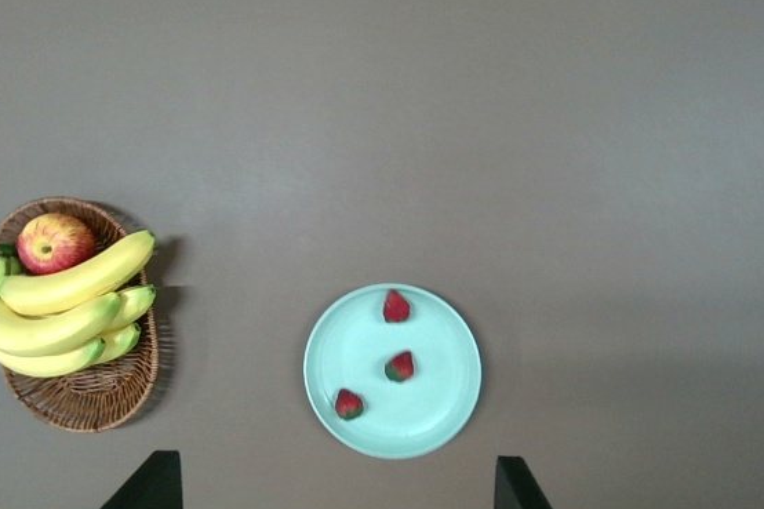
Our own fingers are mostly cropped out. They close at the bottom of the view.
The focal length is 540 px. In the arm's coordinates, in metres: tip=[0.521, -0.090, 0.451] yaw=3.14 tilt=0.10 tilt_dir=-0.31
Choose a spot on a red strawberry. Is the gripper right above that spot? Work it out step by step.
Red strawberry: pixel (400, 367)
Where the gripper would land: (401, 317)
Gap right in the picture ≈ -0.003 m
Gap up in the picture ≈ -0.057 m
Picture right, in the arm's axes = (cos(yaw), sin(yaw)) = (cos(3.14), sin(3.14)) = (-1.000, 0.002)
Picture up, in the arm's axes = (-sin(yaw), cos(yaw)) = (-0.002, -1.000)
Move = gap right · picture right + gap up · picture up = -0.003 · (-1.000, 0.002) + (-0.057) · (-0.002, -1.000) = (0.003, 0.057) m
Goal = tip + move = (0.521, -0.090) + (0.003, 0.057) = (0.524, -0.033) m
Length of the move = √(0.003² + 0.057²) = 0.057 m
Lined up (within 0.02 m)? 0.057 ≥ 0.02, so no
